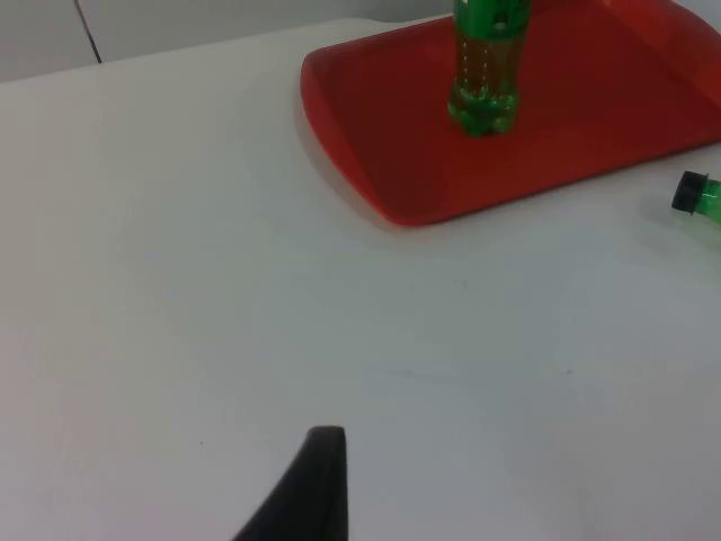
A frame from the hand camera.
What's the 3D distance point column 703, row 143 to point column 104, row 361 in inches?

About 19.9 in, straight-line.

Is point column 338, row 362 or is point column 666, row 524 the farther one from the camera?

Point column 338, row 362 is the farther one.

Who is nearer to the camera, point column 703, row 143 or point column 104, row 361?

Pretty sure it's point column 104, row 361.

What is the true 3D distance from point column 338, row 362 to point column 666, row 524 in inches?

~8.6 in

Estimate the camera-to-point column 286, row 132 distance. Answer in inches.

24.6 in or so.

